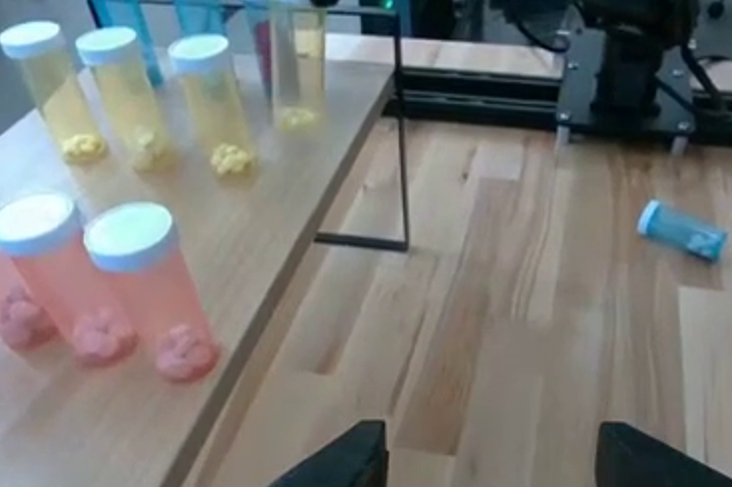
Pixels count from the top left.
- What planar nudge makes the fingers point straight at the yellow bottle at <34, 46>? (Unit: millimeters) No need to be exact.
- 199 mm to the left, 82 mm up
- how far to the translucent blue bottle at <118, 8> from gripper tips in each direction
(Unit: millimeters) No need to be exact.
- 188 mm to the left, 106 mm up, 290 mm forward
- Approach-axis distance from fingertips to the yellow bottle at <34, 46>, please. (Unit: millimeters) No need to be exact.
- roughly 224 mm
